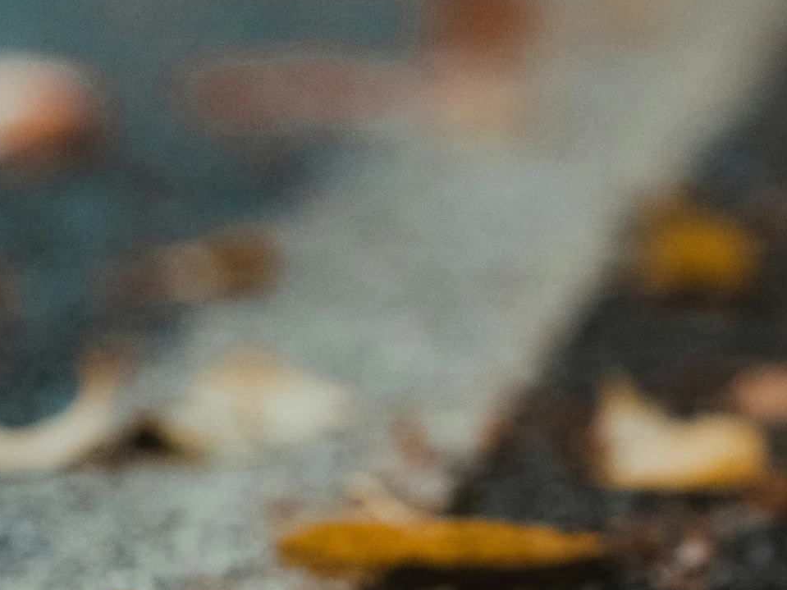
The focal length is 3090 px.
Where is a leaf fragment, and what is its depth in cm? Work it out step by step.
Position in the image: (436, 546)
Edges: (278, 542), (601, 546)
Size in pixels = √((601 - 278)² + (546 - 542)²) = 323 px
Real size ≈ 6.5 cm
Distance = focal length × real size / size in pixels = 3090 × 6.5 / 323 = 62.2 cm
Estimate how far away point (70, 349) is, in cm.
76.8
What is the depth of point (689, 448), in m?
0.683
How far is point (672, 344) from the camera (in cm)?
77.2
